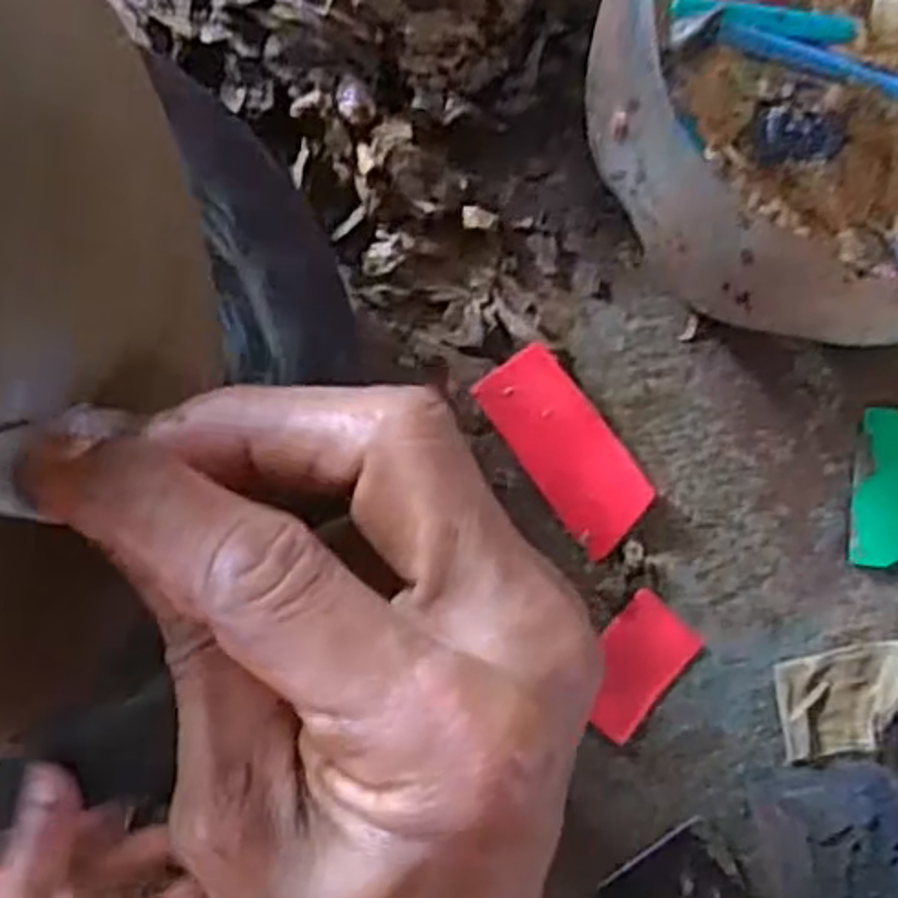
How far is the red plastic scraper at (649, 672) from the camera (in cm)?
54.7
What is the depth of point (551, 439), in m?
0.538
